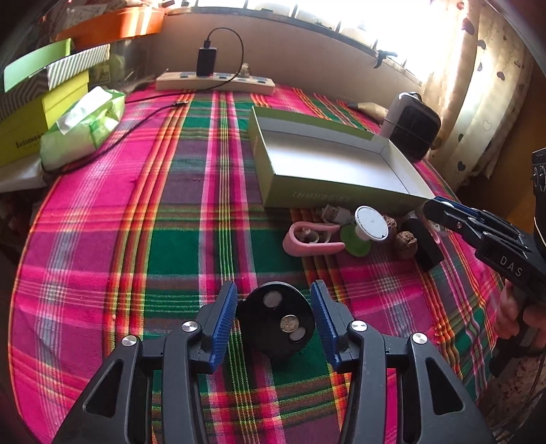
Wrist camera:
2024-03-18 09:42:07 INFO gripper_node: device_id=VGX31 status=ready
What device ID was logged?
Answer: The logged device ID is VGX31.
Judge whether the point at x=406, y=241 lies more than 22 cm away from the camera. Return a boolean.
Answer: False
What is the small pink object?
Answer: It looks like a tape dispenser.
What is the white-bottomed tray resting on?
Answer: Tablecloth
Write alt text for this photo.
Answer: A gripper with blue fingertips reaches over a plaid-covered table holding a tray and a cluster of small objects.
How much more distant than pixel x=230, y=404 is pixel x=403, y=132 (cm)? No need to be exact.
Answer: 23
What depth would a depth sensor at the camera report for the point at x=367, y=229 (cm)? No need to be exact.
Answer: 15
